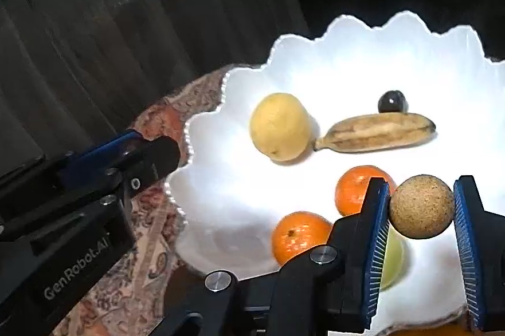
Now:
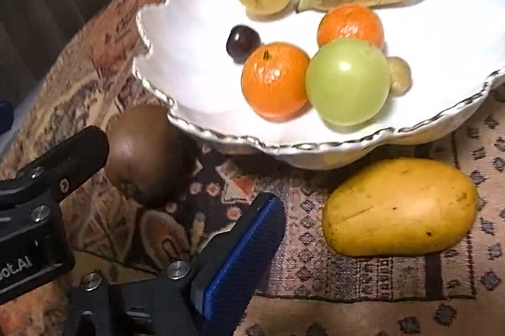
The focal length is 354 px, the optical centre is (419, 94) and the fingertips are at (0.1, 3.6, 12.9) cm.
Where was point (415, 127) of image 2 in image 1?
[422, 325]
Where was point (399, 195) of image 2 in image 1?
out of view
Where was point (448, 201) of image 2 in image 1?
out of view
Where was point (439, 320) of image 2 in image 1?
out of view
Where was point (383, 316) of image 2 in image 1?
out of view
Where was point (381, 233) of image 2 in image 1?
out of view
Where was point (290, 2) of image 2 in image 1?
[307, 143]
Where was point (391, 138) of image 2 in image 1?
[403, 329]
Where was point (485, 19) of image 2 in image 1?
[494, 163]
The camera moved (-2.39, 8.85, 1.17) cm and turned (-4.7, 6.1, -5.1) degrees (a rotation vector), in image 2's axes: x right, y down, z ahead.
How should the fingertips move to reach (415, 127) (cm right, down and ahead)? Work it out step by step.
Match in image 1: (422, 325)
Lens distortion: too large to triangulate
Estimated depth: about 14.4 cm
Right of the camera = (x - centre x) * depth / focal length = (415 - 419) * 14.4 / 354 = -0.2 cm
Down from the camera = (y - centre y) * depth / focal length = (127 - 94) * 14.4 / 354 = 1.3 cm
Offset = (right, down, depth) - fingertips = (-0.2, 1.3, 14.4) - (0.1, 3.6, 12.9) = (-0.3, -2.3, 1.5) cm
Between the fingers? no
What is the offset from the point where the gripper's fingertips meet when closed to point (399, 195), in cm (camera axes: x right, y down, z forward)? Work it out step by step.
Match in image 1: out of view, so can't triangulate
Estimated depth: about 15.5 cm
Right of the camera = (x - centre x) * depth / focal length = (399 - 419) * 15.5 / 354 = -0.9 cm
Down from the camera = (y - centre y) * depth / focal length = (195 - 94) * 15.5 / 354 = 4.4 cm
Offset = (right, down, depth) - fingertips = (-0.9, 4.4, 15.5) - (0.1, 3.6, 12.9) = (-1.0, 0.8, 2.6) cm
Between the fingers? no
